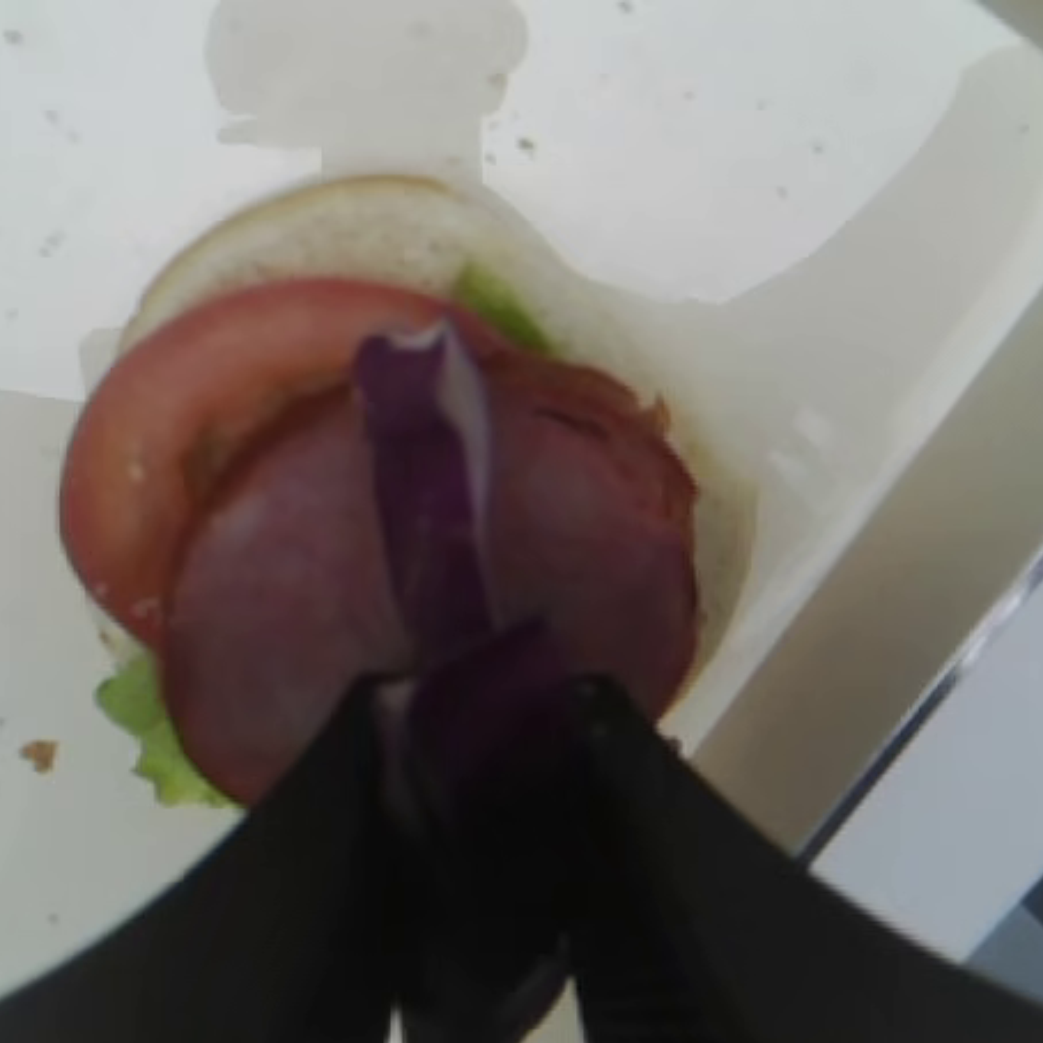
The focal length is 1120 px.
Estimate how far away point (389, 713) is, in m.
0.10
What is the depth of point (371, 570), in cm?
12.6
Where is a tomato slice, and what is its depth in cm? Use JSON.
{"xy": [194, 391], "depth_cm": 12.8}
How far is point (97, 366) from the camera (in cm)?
15.1
